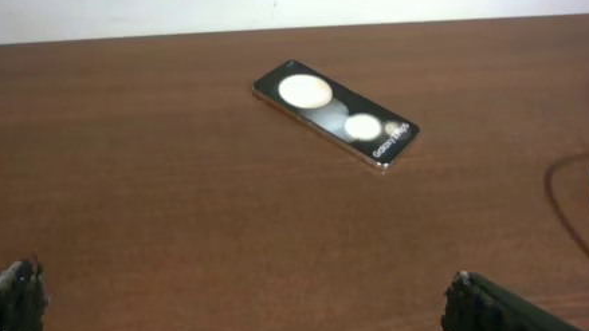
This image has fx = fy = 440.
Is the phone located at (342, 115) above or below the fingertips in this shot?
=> The phone located at (342, 115) appears above the fingertips in the shot.
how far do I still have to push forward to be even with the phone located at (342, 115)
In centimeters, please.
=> That'd be 32.9 centimeters.
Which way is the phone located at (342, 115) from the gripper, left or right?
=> Right, as far as I can tell.
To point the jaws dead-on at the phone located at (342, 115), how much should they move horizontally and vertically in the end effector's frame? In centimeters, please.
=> It's 8.8 centimeters to the right and 9.8 centimeters down in the gripper's frame.
